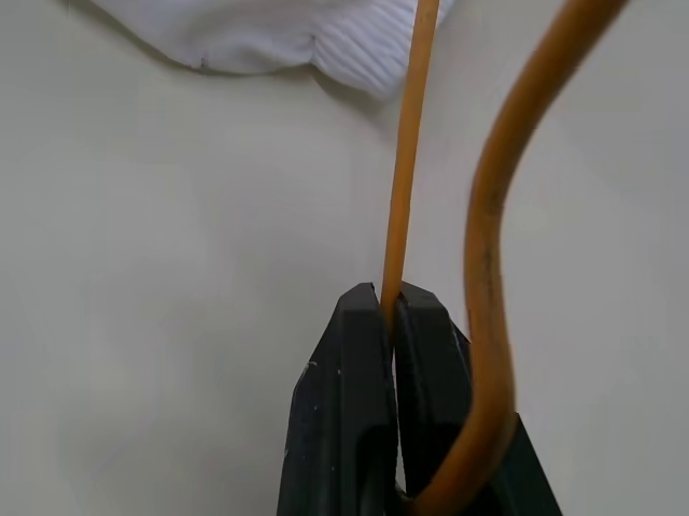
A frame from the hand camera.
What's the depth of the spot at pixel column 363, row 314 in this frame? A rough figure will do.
~7 cm

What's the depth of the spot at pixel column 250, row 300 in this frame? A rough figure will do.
~11 cm

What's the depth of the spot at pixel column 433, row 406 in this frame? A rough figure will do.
~6 cm

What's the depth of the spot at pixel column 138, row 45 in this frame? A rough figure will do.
~12 cm

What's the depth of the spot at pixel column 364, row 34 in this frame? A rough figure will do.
~12 cm

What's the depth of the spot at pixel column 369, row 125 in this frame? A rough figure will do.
~14 cm

